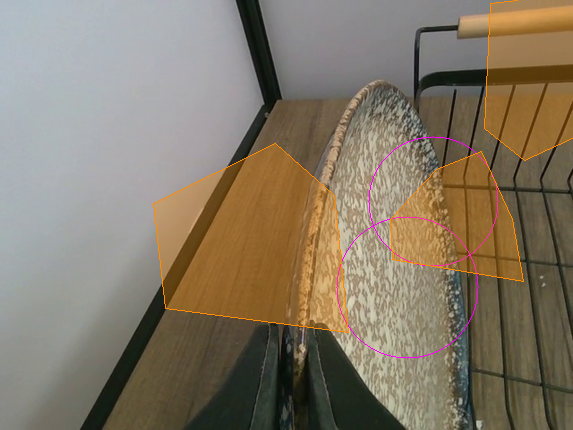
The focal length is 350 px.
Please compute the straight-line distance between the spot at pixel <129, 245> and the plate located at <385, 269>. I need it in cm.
Approximately 31.3cm.
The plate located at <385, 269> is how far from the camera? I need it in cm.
Approximately 16.8cm.
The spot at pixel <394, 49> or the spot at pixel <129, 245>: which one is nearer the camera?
The spot at pixel <129, 245>.
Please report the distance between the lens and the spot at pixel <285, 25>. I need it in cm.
Approximately 60.4cm.
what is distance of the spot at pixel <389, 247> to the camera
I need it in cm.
Approximately 17.7cm.
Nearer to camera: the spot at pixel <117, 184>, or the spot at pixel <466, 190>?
The spot at pixel <117, 184>.
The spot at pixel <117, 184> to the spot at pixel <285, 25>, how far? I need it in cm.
Approximately 42.0cm.
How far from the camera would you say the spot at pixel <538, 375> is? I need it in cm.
Approximately 29.2cm.
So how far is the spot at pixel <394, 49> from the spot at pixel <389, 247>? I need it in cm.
Approximately 51.4cm.
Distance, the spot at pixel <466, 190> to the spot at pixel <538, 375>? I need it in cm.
Approximately 21.6cm.
